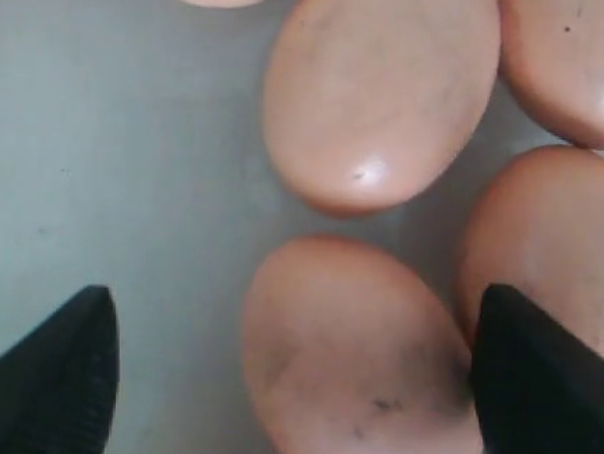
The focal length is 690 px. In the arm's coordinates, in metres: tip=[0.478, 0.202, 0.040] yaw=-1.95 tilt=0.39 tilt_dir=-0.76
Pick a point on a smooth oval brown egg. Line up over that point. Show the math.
Smooth oval brown egg: pixel (561, 228)
Where the gripper would land: (299, 334)
Offset right in the image ≈ 0.049 m
Offset up in the image ≈ 0.018 m
Image right, in the arm's axes = (cos(yaw), sin(yaw)) = (cos(-1.95), sin(-1.95)) = (-0.370, -0.929)
Image up, in the arm's axes = (-sin(yaw), cos(yaw)) = (0.929, -0.370)
Move = offset right · image right + offset up · image up = 0.049 · (-0.370, -0.929) + 0.018 · (0.929, -0.370) = (-0.001, -0.052) m
Target = tip + move = (0.478, 0.202) + (-0.001, -0.052) = (0.477, 0.150) m
Length of the move = √((-0.001)² + (-0.052)²) = 0.052 m
Lined up before the move (within 0.02 m)? 0.052 ≥ 0.02, so no
